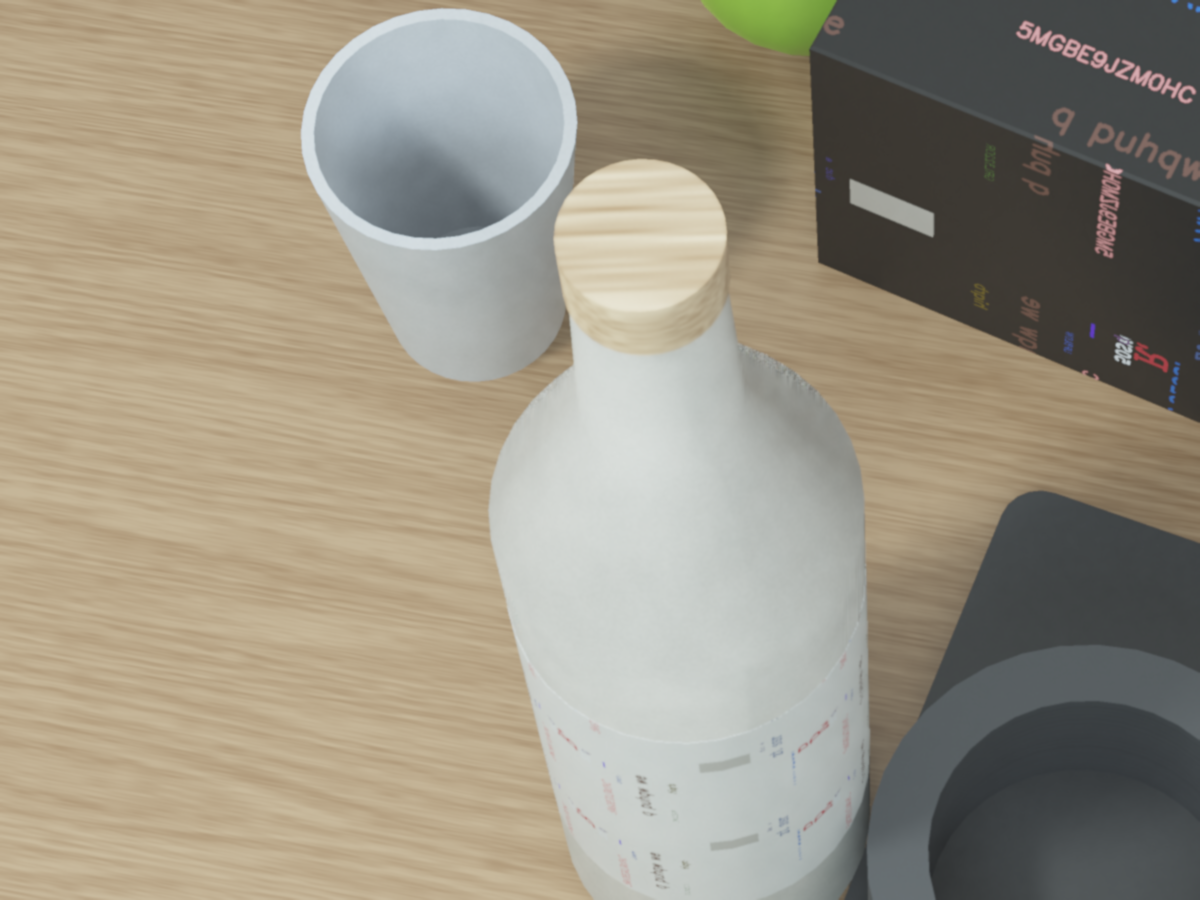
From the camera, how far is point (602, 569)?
0.712 metres

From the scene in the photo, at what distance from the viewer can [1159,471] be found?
3.092ft

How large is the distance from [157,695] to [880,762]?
7.26 inches

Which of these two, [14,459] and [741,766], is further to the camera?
[14,459]

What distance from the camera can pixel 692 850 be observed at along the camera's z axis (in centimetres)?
82.3

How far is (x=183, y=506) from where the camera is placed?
958 mm

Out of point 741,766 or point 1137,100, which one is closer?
point 741,766

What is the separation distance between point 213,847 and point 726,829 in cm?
16.5

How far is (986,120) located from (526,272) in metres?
0.124

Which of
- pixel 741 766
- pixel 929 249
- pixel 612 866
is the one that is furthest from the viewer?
pixel 929 249

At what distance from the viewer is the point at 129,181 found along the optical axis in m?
1.001

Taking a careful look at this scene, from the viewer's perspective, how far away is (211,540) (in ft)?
3.129

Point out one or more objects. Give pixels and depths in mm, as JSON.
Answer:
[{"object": "cup", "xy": [446, 168], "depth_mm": 959}]

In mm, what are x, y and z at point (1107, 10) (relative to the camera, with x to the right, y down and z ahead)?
(120, -104, 873)

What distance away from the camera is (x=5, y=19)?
102.6cm

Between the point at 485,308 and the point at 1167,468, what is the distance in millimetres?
180

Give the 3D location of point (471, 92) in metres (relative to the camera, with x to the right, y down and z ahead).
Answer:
(-0.033, -0.090, 0.931)

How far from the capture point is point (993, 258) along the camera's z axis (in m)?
0.923
